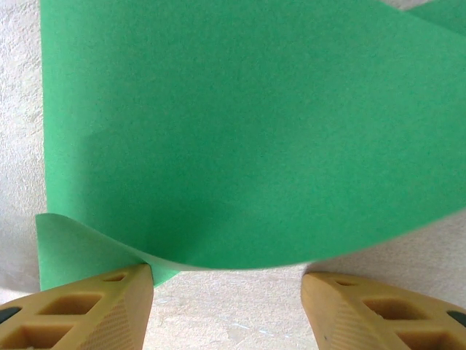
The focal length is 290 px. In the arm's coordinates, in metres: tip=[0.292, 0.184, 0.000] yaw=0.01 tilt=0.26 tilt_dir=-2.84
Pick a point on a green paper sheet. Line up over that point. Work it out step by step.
Green paper sheet: pixel (242, 134)
Spot straight below the gripper: (233, 276)
Offset right in the picture ≈ 0.004 m
Offset up in the picture ≈ 0.053 m
Picture right, in the arm's axes = (cos(yaw), sin(yaw)) = (cos(0.01), sin(0.01)) = (1.000, 0.010)
Picture up, in the arm's axes = (-sin(yaw), cos(yaw)) = (-0.010, 1.000)
Move = offset right × picture right + offset up × picture up = 0.004 × (1.000, 0.010) + 0.053 × (-0.010, 1.000) = (0.003, 0.053) m
New position = tip + move = (0.292, 0.184) + (0.003, 0.053) = (0.295, 0.237) m
Distance to move = √(0.003² + 0.053²) = 0.053 m
Lined up before the move (within 0.02 m)? 0.053 ≥ 0.02, so no
